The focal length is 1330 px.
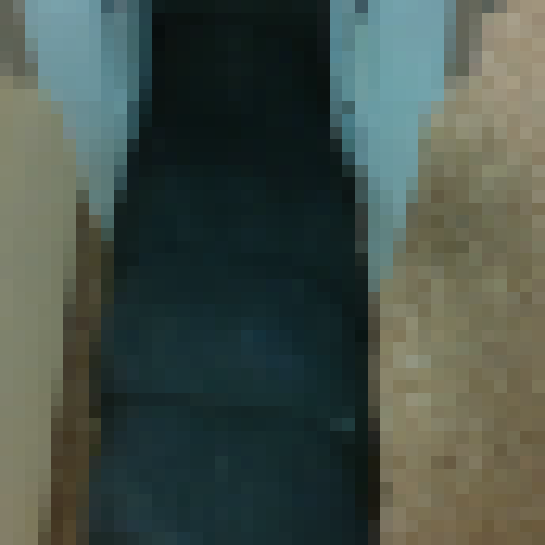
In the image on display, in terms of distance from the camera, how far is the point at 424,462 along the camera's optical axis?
11.88 inches

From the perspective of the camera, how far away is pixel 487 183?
1.134 ft

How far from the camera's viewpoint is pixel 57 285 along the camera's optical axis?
324 millimetres

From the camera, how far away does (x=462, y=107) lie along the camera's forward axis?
363 millimetres

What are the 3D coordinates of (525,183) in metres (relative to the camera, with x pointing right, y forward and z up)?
(0.066, 0.344, 0.023)

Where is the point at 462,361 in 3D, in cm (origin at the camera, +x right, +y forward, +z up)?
(4.5, 31.6, -2.1)

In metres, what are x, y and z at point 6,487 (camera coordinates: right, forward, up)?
(-0.055, 0.279, -0.044)

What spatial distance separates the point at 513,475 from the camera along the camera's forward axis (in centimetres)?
29.7

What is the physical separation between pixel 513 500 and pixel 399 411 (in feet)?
0.11

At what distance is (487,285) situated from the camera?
32.7 cm

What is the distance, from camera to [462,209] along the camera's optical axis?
0.34 metres

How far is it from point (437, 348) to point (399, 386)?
0.045 ft

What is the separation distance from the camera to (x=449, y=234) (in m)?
0.34

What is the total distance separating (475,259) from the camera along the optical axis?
0.33 metres
